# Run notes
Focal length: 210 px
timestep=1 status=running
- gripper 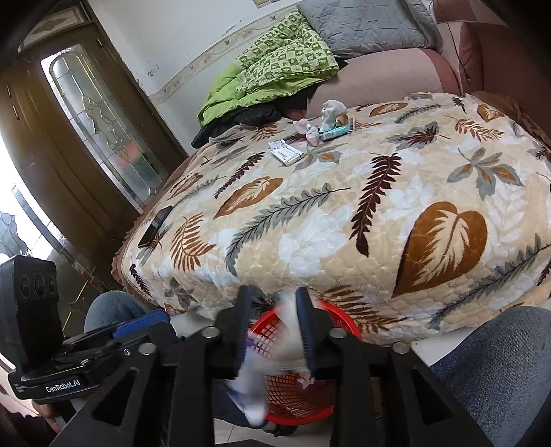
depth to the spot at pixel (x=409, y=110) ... 0.45m
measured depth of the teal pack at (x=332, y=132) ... 0.48m
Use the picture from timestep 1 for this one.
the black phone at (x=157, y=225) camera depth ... 0.59m
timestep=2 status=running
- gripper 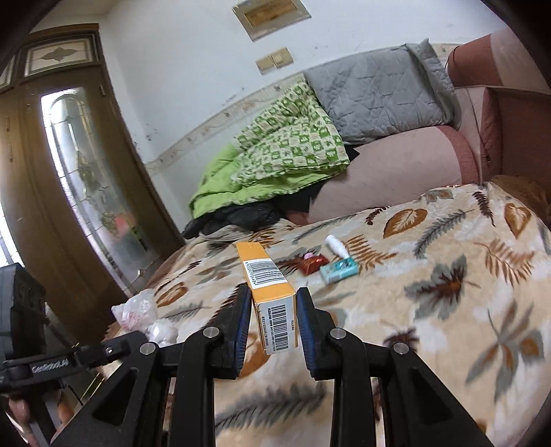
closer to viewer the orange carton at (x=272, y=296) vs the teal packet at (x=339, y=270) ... the orange carton
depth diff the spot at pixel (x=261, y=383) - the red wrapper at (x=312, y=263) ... -0.21m
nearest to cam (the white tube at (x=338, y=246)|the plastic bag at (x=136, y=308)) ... the plastic bag
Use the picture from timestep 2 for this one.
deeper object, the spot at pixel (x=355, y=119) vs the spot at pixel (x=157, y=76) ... the spot at pixel (x=157, y=76)
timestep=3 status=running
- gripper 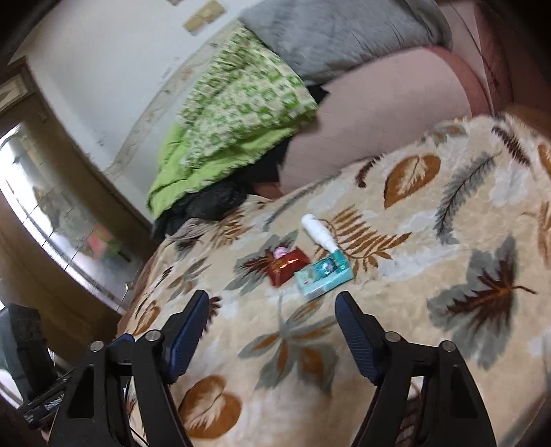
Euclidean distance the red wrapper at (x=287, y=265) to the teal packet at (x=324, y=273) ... 0.07m
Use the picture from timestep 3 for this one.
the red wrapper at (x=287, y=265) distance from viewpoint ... 0.34m
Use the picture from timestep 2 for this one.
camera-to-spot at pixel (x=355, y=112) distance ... 0.63m
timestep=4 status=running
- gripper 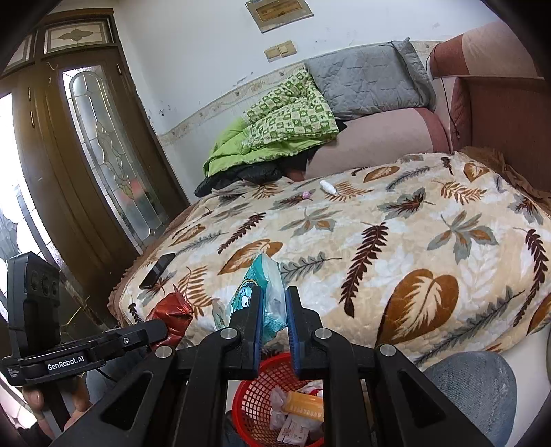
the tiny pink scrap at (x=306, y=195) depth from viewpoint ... 0.68m
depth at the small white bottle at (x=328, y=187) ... 0.66m
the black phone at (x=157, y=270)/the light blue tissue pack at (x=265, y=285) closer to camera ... the light blue tissue pack
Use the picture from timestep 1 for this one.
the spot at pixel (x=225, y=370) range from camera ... 0.07m
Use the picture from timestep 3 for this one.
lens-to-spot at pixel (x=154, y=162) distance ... 0.97m
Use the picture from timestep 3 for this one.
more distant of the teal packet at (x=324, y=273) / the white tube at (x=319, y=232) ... the white tube
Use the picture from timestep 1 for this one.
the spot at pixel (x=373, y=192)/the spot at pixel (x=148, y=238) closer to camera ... the spot at pixel (x=373, y=192)
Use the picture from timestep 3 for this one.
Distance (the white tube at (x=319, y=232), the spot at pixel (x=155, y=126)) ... 0.96m
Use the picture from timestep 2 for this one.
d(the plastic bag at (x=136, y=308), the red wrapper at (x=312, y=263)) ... 0.40m
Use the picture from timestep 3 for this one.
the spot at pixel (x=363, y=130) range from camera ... 0.43m
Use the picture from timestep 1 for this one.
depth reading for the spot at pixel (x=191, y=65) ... 0.93m
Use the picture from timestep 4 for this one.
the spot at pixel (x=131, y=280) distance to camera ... 0.65m
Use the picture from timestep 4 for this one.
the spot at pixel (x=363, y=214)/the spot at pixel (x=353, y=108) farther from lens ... the spot at pixel (x=353, y=108)
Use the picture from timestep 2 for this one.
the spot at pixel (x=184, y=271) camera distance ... 0.77m
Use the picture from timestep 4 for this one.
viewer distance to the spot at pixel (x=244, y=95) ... 1.05m
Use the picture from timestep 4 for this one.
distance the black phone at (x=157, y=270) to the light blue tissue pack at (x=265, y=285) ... 0.63m
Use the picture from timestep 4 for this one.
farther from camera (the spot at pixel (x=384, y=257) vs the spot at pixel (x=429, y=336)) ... the spot at pixel (x=384, y=257)
